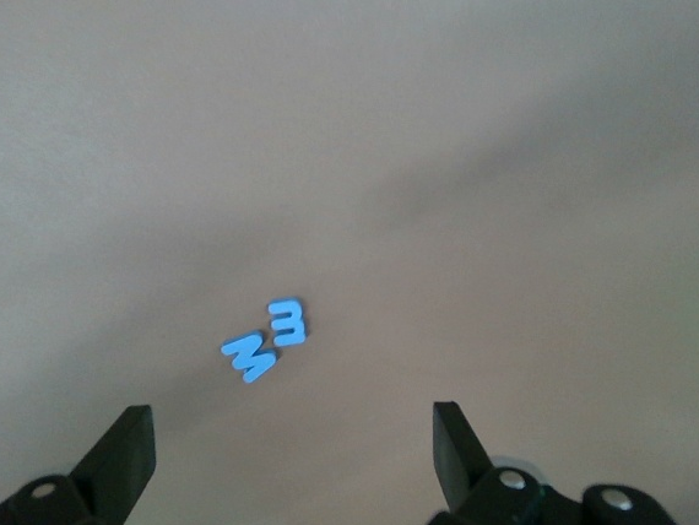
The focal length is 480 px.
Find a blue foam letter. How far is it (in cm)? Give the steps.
Location: (250, 361)
Endpoints: (233, 366), (262, 344)
Apparent size = √((262 − 233)² + (366 − 344)²) = 36 px
Physical size ≈ 2.7 cm
Depth = focal length × physical size / apparent size = 480 × 2.7 / 36 = 36.0 cm
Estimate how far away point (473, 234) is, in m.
0.356
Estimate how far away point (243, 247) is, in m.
0.342
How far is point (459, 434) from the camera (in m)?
0.125
